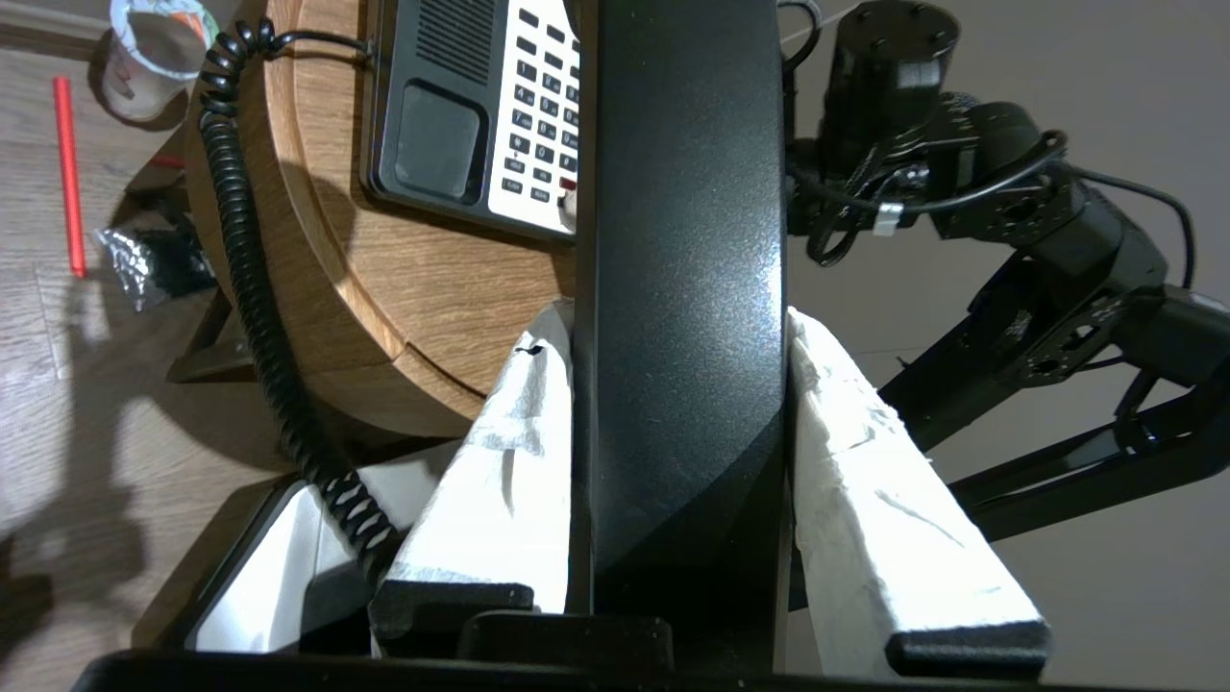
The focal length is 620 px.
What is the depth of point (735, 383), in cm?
9.4
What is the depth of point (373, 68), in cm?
33.9
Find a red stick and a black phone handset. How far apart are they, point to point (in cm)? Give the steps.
Red stick: pixel (66, 172), depth ≈ 71.2 cm
Black phone handset: pixel (680, 191), depth ≈ 9.7 cm
Offset in the image plane ≈ 69.5 cm
Depth offset = 71.2 - 9.7 = 61.5 cm
Straight-line distance = √(offset in the image plane² + depth offset²) = √(69.5² + 61.5²) = 92.8 cm
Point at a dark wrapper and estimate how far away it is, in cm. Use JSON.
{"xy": [144, 264], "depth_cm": 76.0}
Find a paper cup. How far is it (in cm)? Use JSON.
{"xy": [144, 53], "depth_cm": 65.7}
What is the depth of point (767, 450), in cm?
9.3
